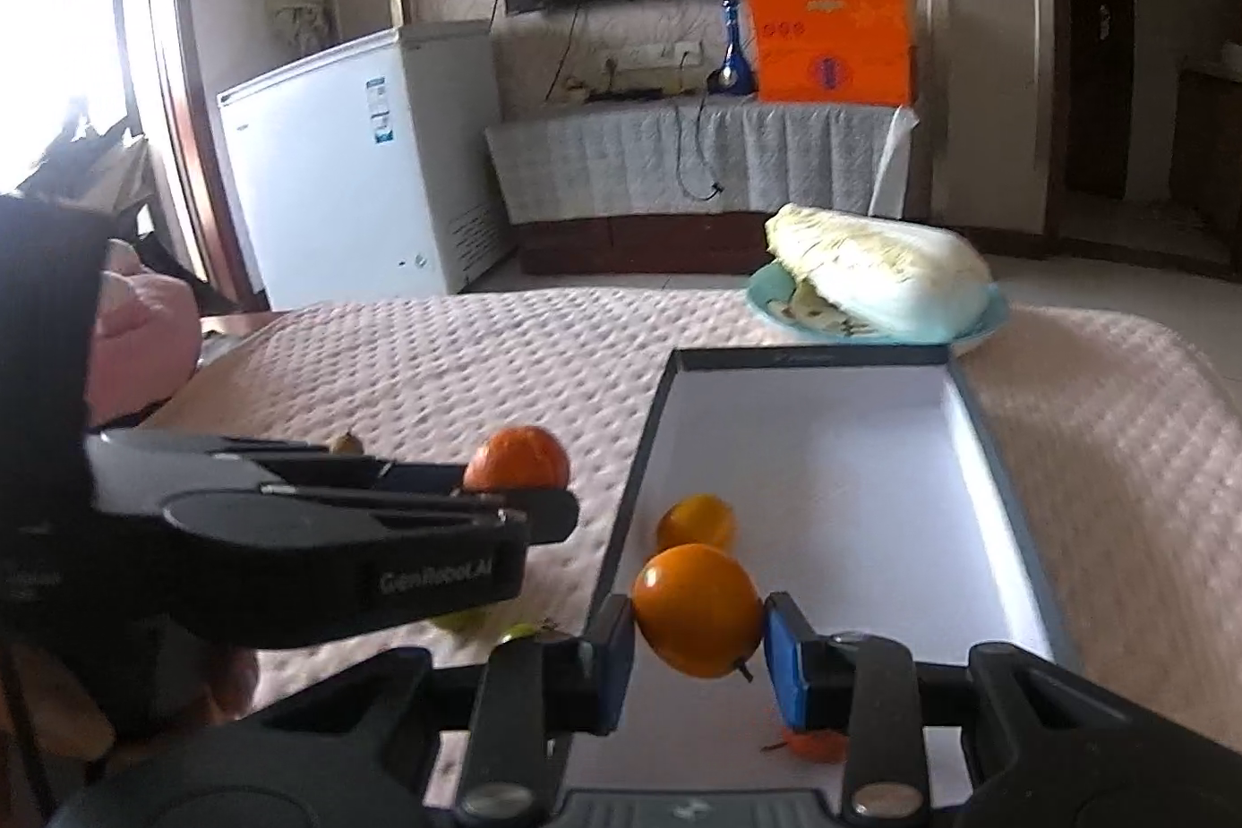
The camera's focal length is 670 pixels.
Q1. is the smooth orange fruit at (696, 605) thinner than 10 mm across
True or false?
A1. false

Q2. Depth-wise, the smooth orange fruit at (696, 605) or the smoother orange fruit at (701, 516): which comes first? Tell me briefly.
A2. The smooth orange fruit is nearer the lens.

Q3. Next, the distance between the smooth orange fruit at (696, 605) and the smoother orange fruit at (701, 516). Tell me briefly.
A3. 163 mm

